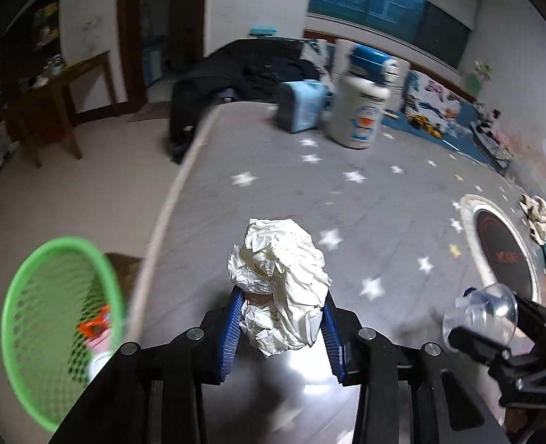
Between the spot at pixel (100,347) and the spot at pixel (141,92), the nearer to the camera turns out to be the spot at pixel (100,347).
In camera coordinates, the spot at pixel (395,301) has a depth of 19.4 centimetres.
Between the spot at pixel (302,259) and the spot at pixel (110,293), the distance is 22.6 centimetres.
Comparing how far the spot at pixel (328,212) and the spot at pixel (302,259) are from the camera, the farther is the spot at pixel (328,212).
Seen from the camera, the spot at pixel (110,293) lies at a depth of 19.4 centimetres.
